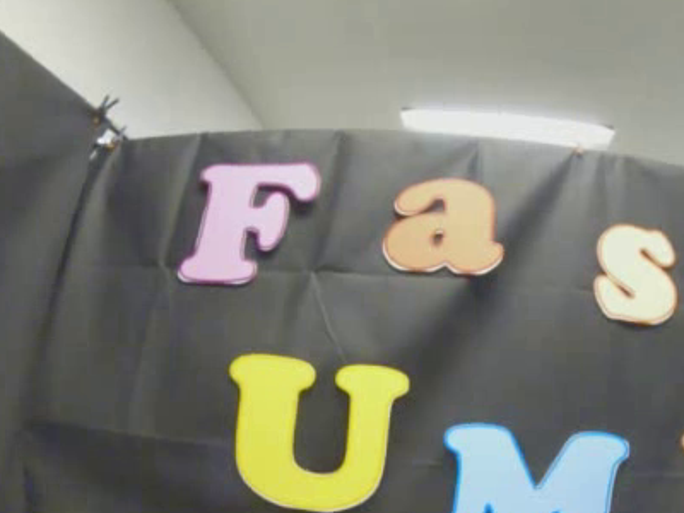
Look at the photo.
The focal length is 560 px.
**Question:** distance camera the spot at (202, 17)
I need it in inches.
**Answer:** Roughly 114 in from the viewpoint.

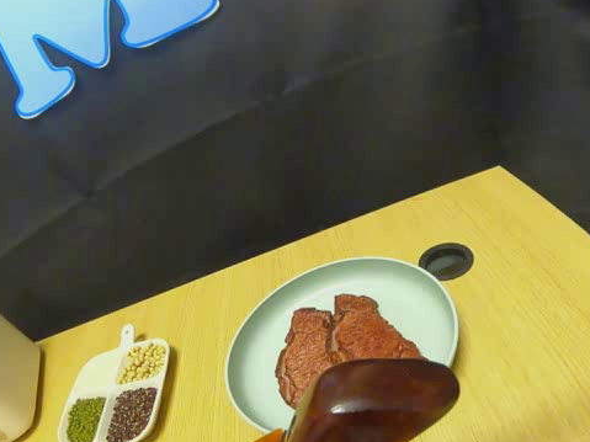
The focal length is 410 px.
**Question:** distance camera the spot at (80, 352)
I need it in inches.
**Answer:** Roughly 19 in from the viewpoint.

